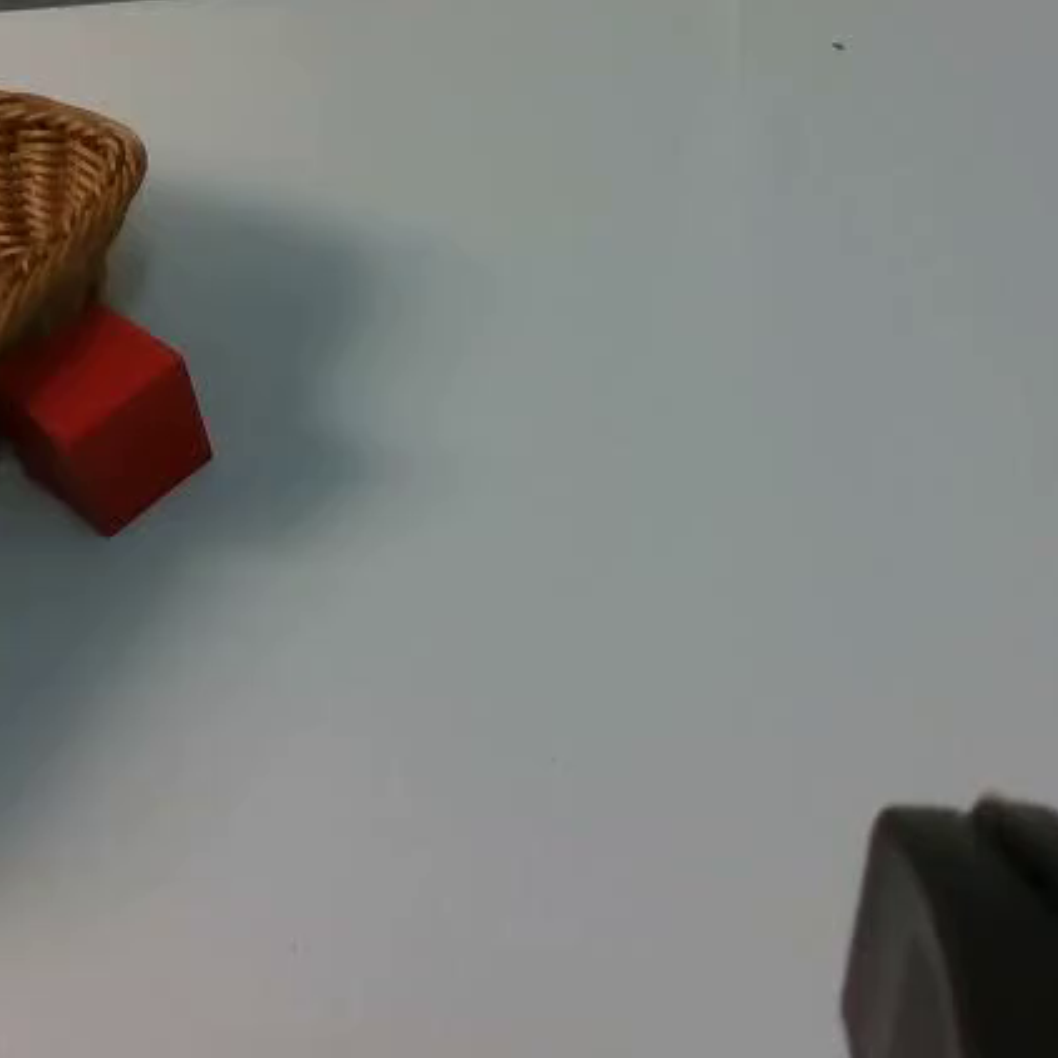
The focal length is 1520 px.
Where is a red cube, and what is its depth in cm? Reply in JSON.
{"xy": [104, 424], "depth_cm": 48.9}
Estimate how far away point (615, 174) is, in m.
0.619
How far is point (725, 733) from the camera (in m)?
0.439
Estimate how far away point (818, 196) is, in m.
0.595
